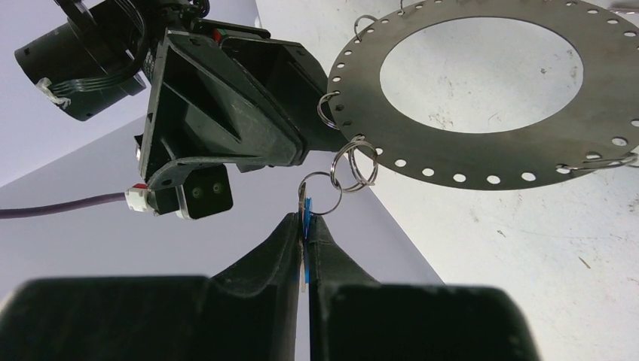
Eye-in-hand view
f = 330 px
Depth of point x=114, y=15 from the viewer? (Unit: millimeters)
About 220 mm.

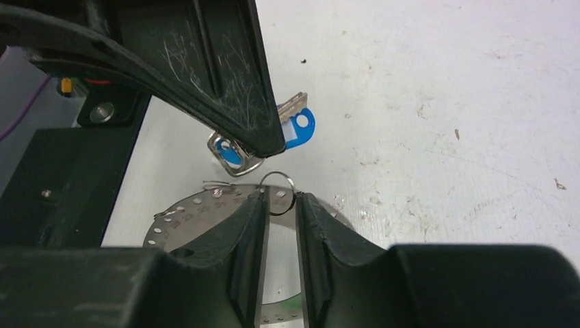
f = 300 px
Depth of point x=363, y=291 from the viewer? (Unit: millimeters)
About 39 mm.

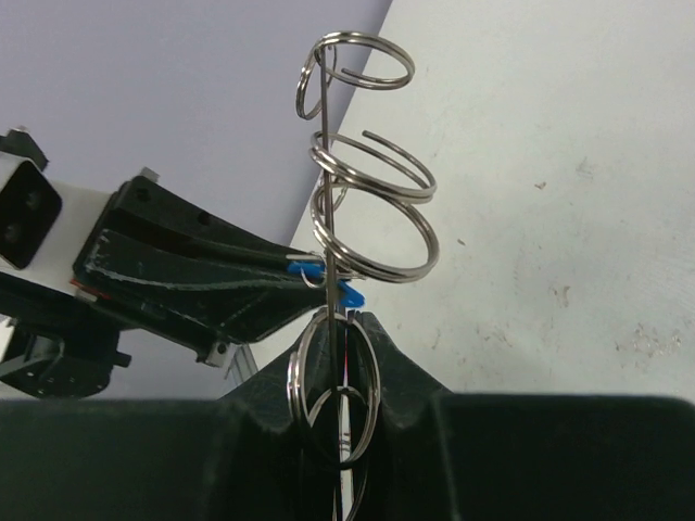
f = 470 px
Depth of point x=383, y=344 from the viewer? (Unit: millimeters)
About 107 mm.

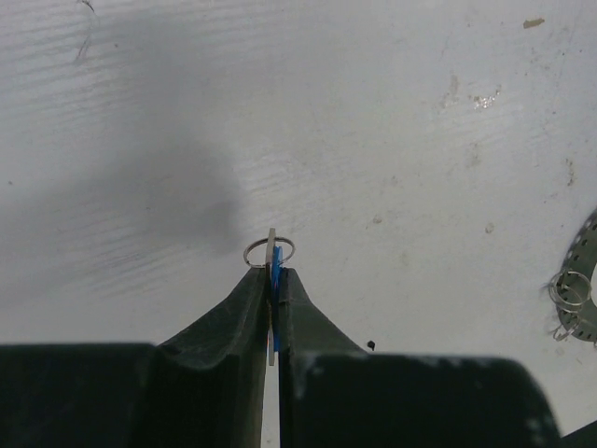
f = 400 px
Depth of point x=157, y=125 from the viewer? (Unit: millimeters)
About 165 mm.

